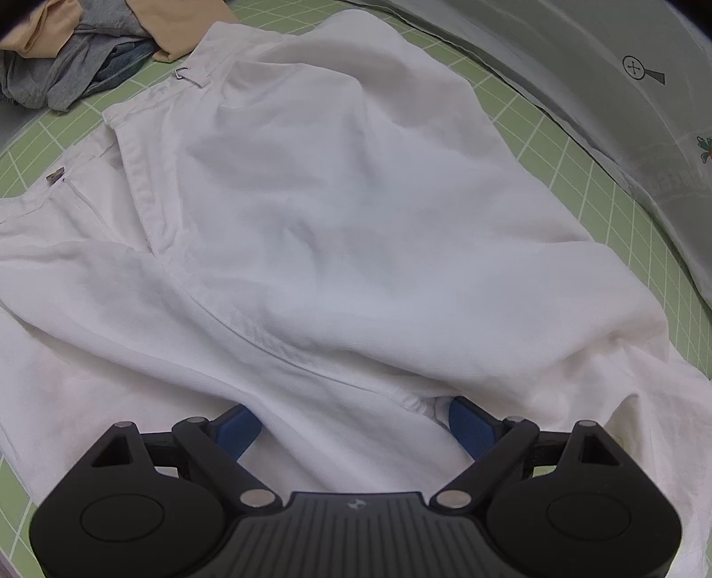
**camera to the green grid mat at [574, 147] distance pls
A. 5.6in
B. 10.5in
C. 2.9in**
B

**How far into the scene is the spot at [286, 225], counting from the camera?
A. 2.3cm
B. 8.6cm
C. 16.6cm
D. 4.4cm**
C

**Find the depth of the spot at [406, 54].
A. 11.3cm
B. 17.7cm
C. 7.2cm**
B

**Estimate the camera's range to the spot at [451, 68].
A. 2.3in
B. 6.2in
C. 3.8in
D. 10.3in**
D

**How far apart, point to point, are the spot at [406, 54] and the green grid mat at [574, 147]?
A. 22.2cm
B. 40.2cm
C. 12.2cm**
A

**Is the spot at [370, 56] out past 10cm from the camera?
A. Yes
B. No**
A

